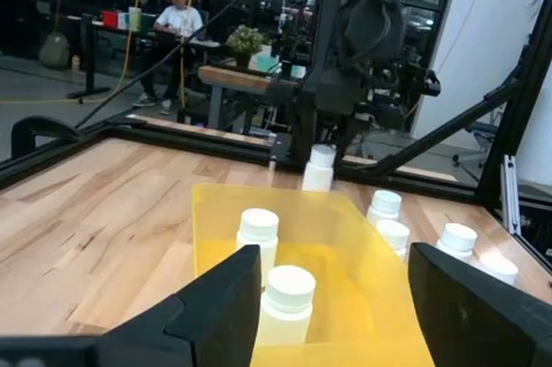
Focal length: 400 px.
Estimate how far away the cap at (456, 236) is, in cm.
42.4
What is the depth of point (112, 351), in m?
0.04
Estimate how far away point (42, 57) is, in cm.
395.0
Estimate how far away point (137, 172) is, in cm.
60.3
